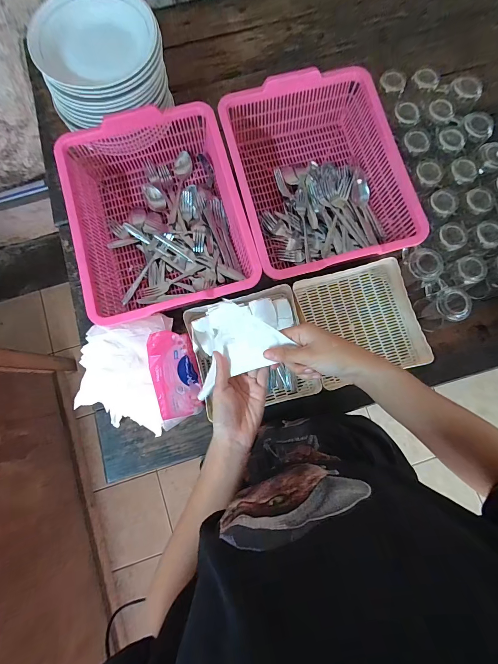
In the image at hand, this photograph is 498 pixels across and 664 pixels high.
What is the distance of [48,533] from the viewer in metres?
0.87

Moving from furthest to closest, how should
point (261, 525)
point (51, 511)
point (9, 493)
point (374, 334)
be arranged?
point (51, 511)
point (9, 493)
point (374, 334)
point (261, 525)

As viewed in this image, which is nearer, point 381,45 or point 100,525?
point 381,45

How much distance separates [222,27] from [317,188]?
515 millimetres

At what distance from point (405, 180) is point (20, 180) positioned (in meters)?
1.36

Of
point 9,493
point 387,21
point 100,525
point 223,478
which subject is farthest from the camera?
point 100,525

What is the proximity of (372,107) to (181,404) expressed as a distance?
668 mm

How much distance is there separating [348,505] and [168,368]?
1.177 ft

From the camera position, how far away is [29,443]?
92.4 cm

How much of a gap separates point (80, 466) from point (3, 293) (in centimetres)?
95.1

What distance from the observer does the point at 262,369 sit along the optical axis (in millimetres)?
392

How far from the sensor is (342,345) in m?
0.34

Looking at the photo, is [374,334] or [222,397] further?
[374,334]

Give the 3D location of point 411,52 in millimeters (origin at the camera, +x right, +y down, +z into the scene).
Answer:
(372, -639, 705)

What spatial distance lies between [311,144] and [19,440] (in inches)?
43.38

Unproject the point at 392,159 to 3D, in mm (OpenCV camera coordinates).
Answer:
(271, -327, 583)

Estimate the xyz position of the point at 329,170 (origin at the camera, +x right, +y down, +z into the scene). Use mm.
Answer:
(169, -337, 643)

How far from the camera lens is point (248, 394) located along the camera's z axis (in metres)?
0.39

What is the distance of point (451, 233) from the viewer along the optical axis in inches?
23.60

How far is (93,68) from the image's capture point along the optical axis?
1.882 ft

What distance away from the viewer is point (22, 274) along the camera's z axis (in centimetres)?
146.5

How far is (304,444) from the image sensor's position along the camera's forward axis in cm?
40.9
